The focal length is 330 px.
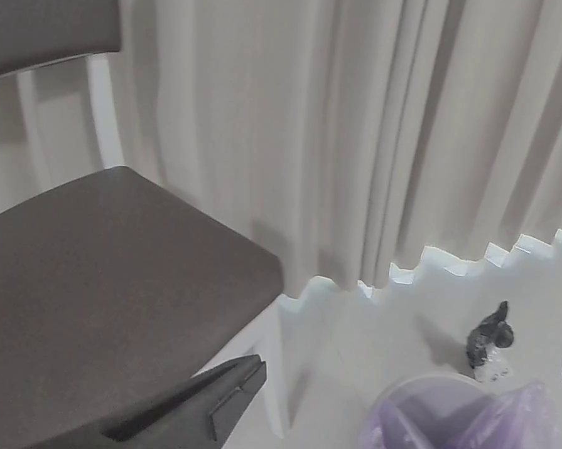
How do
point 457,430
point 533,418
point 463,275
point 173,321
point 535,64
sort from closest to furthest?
1. point 173,321
2. point 533,418
3. point 457,430
4. point 535,64
5. point 463,275

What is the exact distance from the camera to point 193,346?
26.7cm

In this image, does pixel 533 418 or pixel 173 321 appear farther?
pixel 533 418

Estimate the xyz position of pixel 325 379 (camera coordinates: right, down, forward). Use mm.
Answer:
(81, 341, 689)

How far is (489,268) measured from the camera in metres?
0.936

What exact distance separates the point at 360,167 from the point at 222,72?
0.325 m

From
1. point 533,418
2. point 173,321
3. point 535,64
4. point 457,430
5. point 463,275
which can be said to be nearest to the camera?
point 173,321

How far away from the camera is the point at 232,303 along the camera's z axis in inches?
11.80

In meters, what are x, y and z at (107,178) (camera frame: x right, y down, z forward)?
(-0.264, -0.063, 0.490)

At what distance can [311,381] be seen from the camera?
68.5 cm

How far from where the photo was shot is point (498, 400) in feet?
1.219

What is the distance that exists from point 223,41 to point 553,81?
774mm

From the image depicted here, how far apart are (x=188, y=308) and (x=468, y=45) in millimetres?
693

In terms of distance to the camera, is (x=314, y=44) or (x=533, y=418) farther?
(x=314, y=44)

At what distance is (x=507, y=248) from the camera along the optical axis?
940 millimetres

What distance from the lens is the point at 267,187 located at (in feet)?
2.354

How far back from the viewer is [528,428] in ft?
1.047

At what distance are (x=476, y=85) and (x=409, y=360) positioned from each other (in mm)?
686

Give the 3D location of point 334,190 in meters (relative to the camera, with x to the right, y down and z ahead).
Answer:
(0.118, -0.075, 0.731)

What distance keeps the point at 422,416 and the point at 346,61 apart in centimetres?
67.3

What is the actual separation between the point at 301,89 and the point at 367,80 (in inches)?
4.91

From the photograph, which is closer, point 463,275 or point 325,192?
point 325,192

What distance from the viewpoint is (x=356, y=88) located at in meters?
0.580
